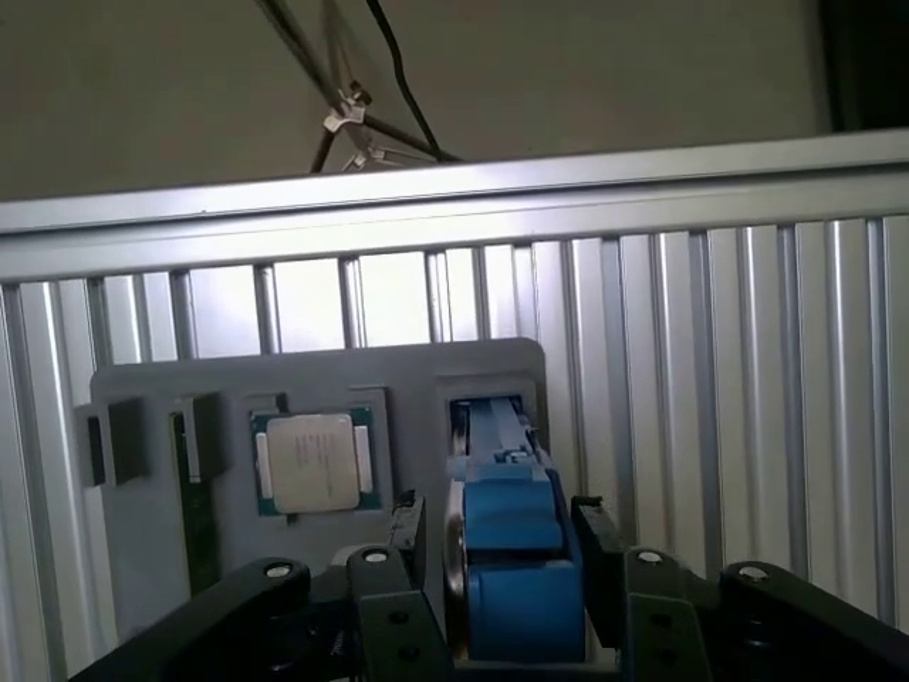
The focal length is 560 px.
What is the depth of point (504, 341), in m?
0.248
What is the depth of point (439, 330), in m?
0.255
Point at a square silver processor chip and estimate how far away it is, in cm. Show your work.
Position in the image: (314, 472)
Opposite edges: (310, 416), (316, 512)
Span in the image = sqrt((316 - 310)^2 + (512 - 416)^2) = 96 px
Physical span ≈ 4.2 cm
Distance = focal length * physical span / span in the image = 560 * 4.2 / 96 = 24.5 cm
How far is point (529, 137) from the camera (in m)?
1.000
